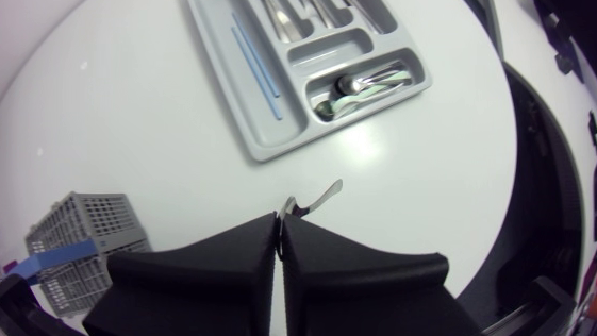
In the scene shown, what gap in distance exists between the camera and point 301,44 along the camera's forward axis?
289mm

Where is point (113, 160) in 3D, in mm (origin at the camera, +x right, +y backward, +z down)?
(-307, -317, -9)

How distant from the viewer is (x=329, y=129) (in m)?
0.297

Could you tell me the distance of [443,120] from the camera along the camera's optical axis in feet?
1.097

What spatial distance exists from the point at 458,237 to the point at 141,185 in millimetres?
512

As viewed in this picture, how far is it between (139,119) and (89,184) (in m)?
0.163

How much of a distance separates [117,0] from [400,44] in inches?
23.62

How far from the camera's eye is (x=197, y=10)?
279 millimetres

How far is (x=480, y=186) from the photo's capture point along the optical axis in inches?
12.97

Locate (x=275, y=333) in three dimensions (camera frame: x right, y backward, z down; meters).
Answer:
(-0.031, -0.309, 0.256)

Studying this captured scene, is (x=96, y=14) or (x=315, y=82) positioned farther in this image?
(x=96, y=14)

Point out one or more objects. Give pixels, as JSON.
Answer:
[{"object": "thin metal utensil", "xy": [328, 195]}]

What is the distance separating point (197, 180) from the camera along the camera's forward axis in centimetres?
32.0

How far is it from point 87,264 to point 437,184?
494 mm

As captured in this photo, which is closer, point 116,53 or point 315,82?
point 315,82

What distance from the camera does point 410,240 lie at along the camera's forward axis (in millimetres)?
321

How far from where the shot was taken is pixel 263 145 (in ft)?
1.054
